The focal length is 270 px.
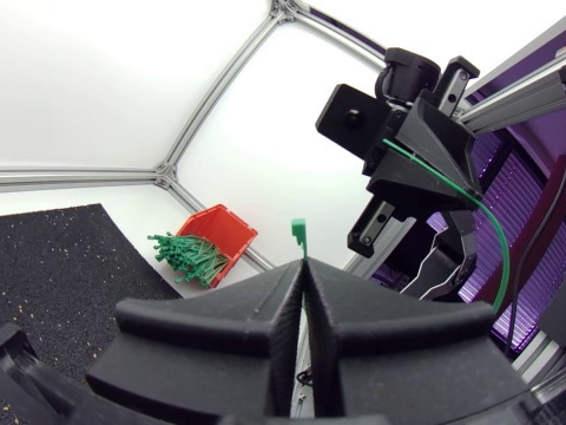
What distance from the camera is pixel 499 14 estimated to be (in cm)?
24.8

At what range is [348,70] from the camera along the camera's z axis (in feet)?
2.446

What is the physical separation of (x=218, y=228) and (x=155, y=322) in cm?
73.1

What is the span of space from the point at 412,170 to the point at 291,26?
0.891 meters

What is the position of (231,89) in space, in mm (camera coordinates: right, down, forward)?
(-183, -419, 838)

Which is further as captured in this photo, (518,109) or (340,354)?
(518,109)

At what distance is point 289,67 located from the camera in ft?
2.578

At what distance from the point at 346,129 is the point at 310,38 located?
77.4 cm

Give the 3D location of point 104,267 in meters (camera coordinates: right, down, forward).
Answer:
(-0.339, 0.109, 0.418)

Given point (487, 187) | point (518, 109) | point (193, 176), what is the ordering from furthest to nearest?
1. point (487, 187)
2. point (193, 176)
3. point (518, 109)

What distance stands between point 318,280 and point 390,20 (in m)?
0.702

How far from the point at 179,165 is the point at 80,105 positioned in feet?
1.591

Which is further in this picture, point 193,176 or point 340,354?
point 193,176

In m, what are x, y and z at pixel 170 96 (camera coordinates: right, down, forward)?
(-0.345, -0.339, 0.698)

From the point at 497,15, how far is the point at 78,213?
0.922m

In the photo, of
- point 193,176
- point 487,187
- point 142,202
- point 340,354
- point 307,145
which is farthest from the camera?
point 487,187

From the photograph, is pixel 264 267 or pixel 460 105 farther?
pixel 264 267

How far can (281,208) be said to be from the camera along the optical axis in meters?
0.852

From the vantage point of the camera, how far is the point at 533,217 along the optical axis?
166.3 centimetres

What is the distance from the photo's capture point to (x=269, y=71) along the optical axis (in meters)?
0.802

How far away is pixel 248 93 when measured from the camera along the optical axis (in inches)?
32.58

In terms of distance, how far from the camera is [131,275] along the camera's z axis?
0.459 m

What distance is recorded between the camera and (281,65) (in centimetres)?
79.1
